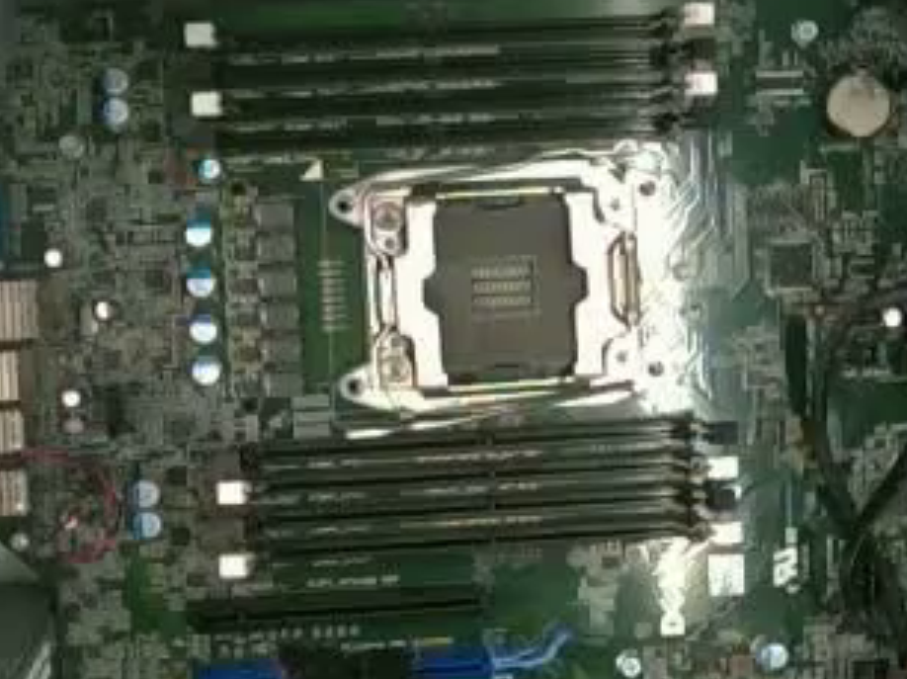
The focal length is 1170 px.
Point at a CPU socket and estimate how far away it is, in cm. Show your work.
Pixel: (499, 268)
Opposite edges: (368, 293), (637, 276)
Size in the image = √((637 - 368)² + (293 - 276)²) = 270 px
Real size ≈ 8.4 cm
Distance = focal length · real size / size in the image = 1170 · 8.4 / 270 = 36.4 cm
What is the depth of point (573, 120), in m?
0.359
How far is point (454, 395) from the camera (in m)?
0.361
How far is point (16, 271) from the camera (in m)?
0.355
